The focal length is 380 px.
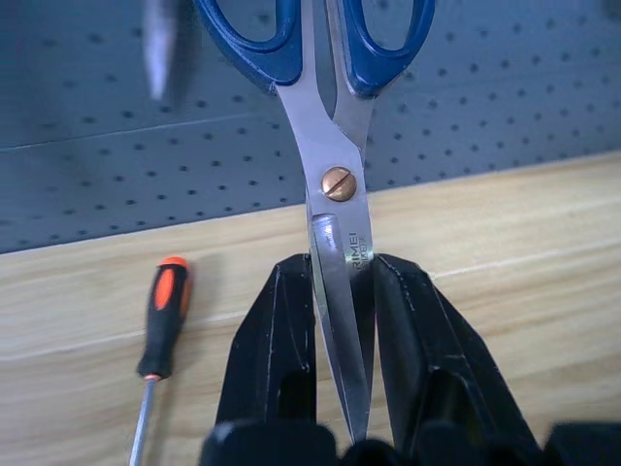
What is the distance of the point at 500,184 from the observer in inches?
13.24

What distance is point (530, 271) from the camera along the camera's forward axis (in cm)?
27.6

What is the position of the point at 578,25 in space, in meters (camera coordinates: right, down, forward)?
(0.183, -0.143, 0.257)

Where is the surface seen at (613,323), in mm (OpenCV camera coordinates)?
(200, 58, 249)

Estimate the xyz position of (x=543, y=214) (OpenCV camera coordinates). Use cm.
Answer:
(19.2, -1.7, 31.2)

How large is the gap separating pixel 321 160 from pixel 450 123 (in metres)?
0.237

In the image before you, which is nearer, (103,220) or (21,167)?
(21,167)

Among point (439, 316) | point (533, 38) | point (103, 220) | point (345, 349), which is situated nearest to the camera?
point (439, 316)

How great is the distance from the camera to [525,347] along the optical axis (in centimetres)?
24.1

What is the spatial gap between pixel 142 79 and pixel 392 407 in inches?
9.12

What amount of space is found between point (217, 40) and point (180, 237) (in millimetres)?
242

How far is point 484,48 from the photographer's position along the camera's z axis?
0.257 m

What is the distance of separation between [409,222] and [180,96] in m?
0.194

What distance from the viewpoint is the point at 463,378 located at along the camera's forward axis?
0.063 meters

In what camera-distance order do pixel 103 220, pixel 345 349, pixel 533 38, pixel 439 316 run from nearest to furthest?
pixel 439 316 → pixel 345 349 → pixel 533 38 → pixel 103 220

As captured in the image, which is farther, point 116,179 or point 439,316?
point 116,179

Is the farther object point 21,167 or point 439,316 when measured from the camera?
point 21,167

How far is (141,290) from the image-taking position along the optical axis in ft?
0.931

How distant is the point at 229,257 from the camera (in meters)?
0.298

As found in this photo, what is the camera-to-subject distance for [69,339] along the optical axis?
0.262 metres

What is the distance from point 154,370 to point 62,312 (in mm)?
101

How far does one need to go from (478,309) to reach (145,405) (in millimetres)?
220

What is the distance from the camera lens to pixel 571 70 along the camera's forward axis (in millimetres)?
281
